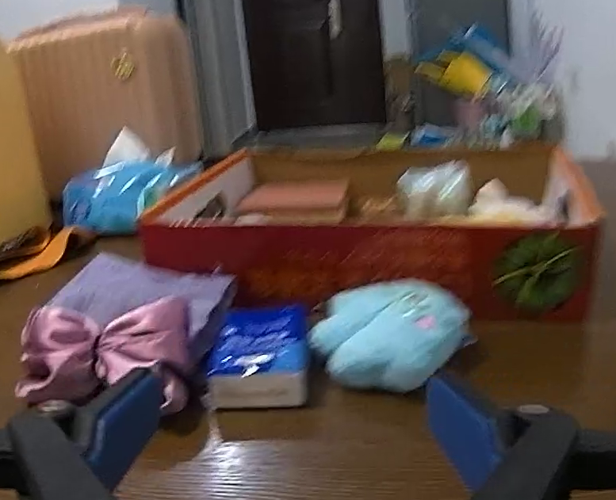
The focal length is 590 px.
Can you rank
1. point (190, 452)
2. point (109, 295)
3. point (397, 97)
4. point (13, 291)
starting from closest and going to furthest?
1. point (190, 452)
2. point (109, 295)
3. point (13, 291)
4. point (397, 97)

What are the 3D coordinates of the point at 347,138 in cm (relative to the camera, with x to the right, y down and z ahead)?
(31.7, -89.0, 465.5)

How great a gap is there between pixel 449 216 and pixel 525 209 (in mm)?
103

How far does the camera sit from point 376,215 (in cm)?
59.7

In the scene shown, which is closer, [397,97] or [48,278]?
[48,278]

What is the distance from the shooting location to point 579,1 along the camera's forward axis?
5.550ft

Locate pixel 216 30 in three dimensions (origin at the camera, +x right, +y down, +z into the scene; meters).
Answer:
(-0.705, -1.692, 4.298)

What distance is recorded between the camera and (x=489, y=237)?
36.2 centimetres

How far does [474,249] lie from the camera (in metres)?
0.368

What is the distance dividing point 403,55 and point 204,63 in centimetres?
166.8

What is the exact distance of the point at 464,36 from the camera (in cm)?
266.5

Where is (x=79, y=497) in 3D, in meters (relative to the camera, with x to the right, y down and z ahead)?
(-0.028, 0.031, 0.065)

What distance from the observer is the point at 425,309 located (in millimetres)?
337

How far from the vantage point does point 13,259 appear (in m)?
0.582

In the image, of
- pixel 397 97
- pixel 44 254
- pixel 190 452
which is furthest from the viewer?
pixel 397 97

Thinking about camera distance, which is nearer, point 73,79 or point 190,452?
point 190,452

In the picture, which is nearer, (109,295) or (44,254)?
(109,295)

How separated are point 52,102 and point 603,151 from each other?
1.557 m

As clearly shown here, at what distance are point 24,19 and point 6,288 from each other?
9.529 feet

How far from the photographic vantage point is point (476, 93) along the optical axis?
2592mm

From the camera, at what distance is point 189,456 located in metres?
0.288

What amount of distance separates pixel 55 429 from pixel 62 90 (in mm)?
709

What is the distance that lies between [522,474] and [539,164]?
0.530 metres
